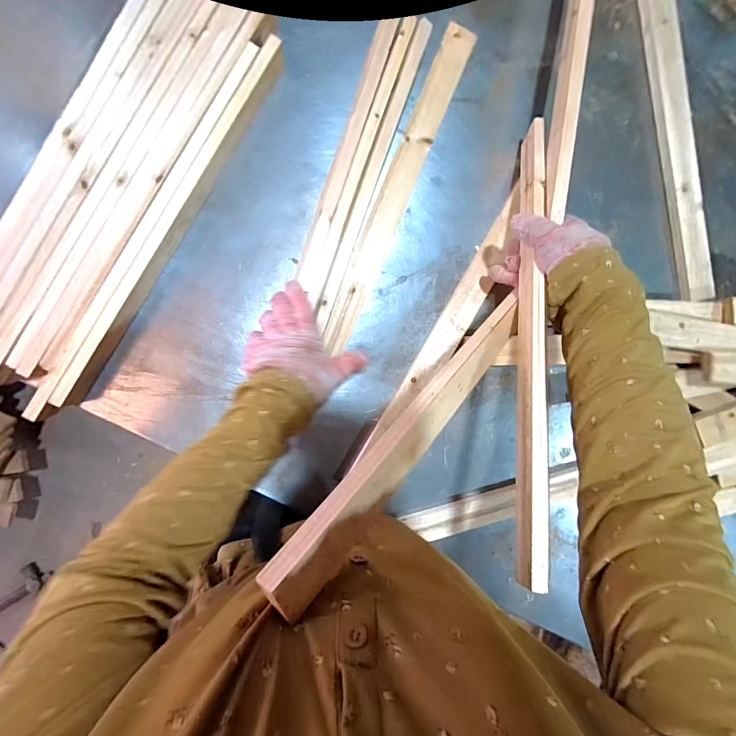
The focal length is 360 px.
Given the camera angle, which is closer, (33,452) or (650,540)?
(650,540)

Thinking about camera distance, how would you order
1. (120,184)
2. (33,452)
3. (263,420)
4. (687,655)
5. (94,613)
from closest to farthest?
1. (687,655)
2. (94,613)
3. (263,420)
4. (120,184)
5. (33,452)

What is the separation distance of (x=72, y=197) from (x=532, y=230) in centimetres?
49.8

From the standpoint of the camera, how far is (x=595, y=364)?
0.32 m

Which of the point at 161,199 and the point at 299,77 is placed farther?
the point at 299,77

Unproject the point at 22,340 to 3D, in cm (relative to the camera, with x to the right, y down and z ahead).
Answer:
(-38.9, -3.1, 40.4)

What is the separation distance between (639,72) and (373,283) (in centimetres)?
47.2

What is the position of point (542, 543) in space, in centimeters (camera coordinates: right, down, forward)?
(14.0, 14.1, 28.8)

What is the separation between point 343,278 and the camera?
45.4 centimetres

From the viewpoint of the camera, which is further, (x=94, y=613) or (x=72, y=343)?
(x=72, y=343)

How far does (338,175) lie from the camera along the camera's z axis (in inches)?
16.89

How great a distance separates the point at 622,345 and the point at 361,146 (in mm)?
355

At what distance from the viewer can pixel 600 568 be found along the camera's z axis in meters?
0.25

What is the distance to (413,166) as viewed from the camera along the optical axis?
461mm

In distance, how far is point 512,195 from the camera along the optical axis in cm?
48.0

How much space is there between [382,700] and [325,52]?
0.66m

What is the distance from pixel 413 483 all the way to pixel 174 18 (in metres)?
0.61

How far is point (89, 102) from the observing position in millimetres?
386

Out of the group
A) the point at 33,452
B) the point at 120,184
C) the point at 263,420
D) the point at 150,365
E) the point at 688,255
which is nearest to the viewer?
the point at 263,420

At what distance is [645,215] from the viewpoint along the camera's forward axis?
0.53 m

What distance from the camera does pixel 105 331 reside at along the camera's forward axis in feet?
1.37

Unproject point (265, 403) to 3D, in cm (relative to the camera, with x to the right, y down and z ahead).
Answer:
(-10.0, 3.4, 34.9)

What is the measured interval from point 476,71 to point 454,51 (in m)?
0.04
